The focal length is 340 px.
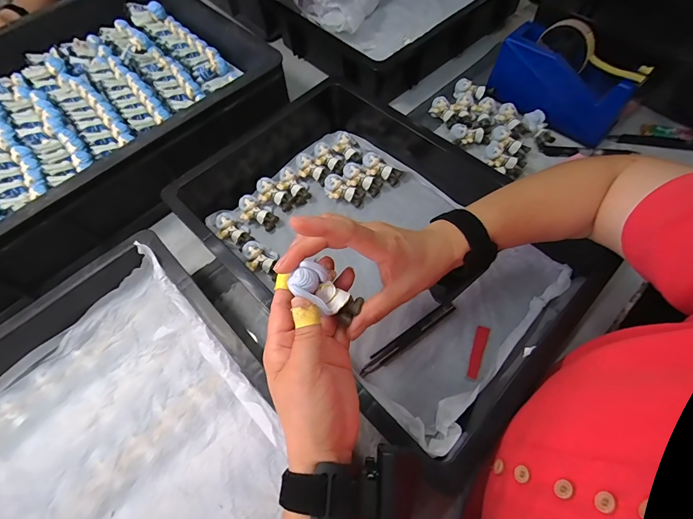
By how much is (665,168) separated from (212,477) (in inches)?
19.10

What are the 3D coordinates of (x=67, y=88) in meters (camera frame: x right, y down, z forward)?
(-0.443, -0.271, 0.540)

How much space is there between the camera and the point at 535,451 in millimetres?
246

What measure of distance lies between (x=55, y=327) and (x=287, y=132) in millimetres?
411

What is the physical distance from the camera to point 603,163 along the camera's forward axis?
313 mm

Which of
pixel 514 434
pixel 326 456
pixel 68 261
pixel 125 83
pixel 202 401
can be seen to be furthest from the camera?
pixel 125 83

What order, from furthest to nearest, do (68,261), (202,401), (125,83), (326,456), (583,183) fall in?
(125,83), (68,261), (202,401), (583,183), (326,456)

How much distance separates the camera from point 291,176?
513 millimetres

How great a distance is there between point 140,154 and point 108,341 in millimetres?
238

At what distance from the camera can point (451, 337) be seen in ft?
1.333

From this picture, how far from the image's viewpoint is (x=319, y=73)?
0.652 metres

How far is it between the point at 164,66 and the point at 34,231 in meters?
0.331

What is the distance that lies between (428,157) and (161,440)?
0.479m

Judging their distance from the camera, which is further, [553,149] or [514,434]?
[553,149]

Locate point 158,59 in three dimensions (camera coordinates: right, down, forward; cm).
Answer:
(-31.1, -33.0, 56.3)

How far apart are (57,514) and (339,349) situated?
317 mm

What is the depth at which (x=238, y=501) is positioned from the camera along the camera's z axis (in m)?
0.307

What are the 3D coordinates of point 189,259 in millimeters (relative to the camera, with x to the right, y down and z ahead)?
(-225, 0, 488)

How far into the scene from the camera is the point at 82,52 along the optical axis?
572 millimetres

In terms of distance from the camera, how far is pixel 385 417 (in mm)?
299

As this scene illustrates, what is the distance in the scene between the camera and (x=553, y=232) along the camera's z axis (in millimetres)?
320

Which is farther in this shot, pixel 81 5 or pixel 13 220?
pixel 81 5
